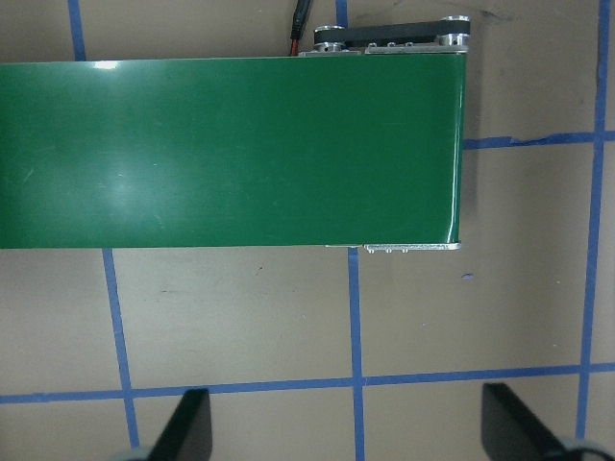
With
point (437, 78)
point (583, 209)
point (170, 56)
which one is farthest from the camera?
point (583, 209)

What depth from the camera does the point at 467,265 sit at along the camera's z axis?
442 millimetres

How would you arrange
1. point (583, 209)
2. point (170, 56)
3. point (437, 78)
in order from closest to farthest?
point (437, 78) → point (170, 56) → point (583, 209)

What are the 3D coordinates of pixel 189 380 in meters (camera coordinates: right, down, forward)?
(-0.130, 0.161, 0.466)

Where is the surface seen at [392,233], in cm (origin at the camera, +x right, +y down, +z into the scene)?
(6.5, 0.5, 36.3)

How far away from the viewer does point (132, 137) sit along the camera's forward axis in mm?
352

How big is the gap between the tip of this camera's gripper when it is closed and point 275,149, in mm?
233

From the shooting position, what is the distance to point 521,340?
45.7 centimetres

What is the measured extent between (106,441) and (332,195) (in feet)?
1.225

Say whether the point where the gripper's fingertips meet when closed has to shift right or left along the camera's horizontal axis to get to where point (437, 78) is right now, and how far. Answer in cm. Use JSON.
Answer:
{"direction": "right", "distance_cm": 8.5}

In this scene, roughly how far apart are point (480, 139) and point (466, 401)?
0.896 ft

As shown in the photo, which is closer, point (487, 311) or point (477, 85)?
point (477, 85)

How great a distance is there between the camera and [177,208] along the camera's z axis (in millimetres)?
362

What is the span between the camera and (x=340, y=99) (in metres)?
0.345

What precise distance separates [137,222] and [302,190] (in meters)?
0.137

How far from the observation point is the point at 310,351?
460 mm

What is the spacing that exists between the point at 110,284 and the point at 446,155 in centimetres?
34.4

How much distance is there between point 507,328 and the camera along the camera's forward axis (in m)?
0.454

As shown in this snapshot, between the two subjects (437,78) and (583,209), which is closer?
(437,78)

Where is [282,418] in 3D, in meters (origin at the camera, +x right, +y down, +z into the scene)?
(-0.033, 0.204, 0.474)

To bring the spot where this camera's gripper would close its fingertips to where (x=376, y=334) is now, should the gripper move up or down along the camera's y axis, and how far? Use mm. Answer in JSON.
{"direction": "down", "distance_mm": 50}

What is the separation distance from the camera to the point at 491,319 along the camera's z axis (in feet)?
1.484

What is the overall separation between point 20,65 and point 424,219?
0.339m

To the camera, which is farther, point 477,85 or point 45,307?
point 45,307

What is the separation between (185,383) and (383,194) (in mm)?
291

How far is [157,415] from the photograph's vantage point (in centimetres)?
47.4

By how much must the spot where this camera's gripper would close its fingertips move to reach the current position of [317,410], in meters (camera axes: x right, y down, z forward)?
(-0.006, 0.135, 0.313)
